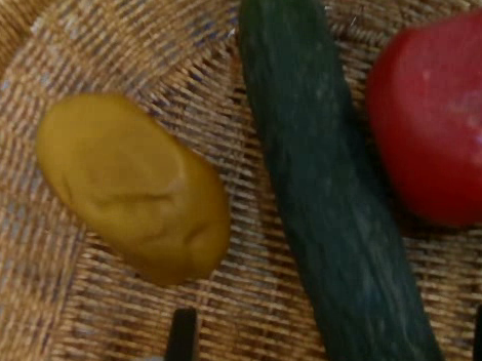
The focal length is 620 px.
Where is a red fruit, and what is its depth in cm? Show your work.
Location: (470, 113)
Edges: (455, 15), (455, 225)
Size in pixels = 225 − 15 = 210 px
Actual size ≈ 7.2 cm
Depth = focal length × actual size ÷ size in pixels = 620 × 7.2 ÷ 210 = 21.3 cm
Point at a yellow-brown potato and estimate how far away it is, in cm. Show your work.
Location: (135, 190)
Edges: (49, 107), (221, 260)
Size in pixels = √((221 − 49)² + (260 − 107)²) = 230 px
Actual size ≈ 8.8 cm
Depth = focal length × actual size ÷ size in pixels = 620 × 8.8 ÷ 230 = 23.7 cm
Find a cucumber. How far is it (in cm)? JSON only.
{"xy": [339, 240], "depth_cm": 21.9}
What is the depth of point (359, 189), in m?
0.224
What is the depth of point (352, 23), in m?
0.281
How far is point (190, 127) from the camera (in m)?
0.288
